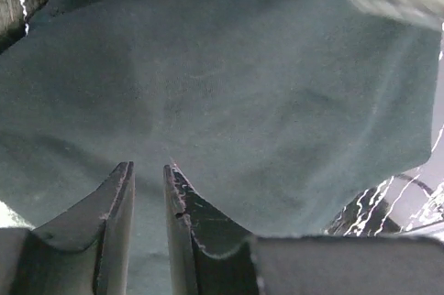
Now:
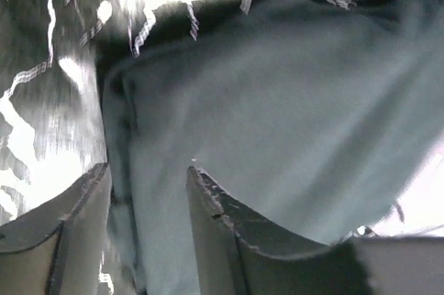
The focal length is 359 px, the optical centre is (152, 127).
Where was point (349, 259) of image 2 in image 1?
on the gripper
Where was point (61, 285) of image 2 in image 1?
on the gripper
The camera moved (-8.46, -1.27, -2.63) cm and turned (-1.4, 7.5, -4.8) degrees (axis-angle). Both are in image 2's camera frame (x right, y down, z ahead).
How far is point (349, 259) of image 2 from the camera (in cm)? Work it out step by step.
Match in image 1: it moves with the camera, so can't triangulate
Depth ≈ 3.5 cm
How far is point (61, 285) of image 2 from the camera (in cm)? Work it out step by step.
Match in image 1: it moves with the camera, so can't triangulate
Depth ≈ 6.9 cm
